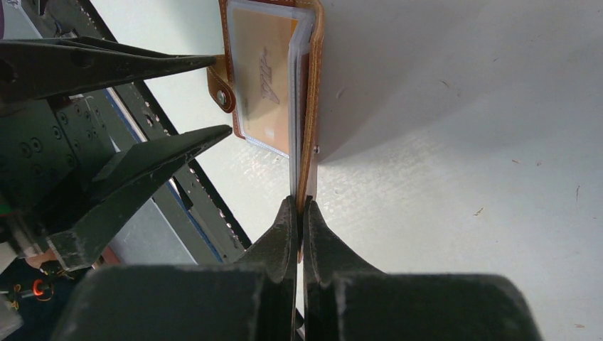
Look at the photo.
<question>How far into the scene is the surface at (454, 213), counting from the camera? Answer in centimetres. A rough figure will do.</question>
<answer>17 cm, roughly.</answer>
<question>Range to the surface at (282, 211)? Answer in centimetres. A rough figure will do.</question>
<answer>Roughly 12 cm from the viewpoint.</answer>
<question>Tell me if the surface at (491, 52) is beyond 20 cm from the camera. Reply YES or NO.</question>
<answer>NO.</answer>
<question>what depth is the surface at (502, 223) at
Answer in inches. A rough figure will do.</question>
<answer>Depth: 6 in.</answer>
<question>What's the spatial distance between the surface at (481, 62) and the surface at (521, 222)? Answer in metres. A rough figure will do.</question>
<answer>That's roughly 0.08 m.</answer>
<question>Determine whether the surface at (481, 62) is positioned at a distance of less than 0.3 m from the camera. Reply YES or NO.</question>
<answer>YES.</answer>
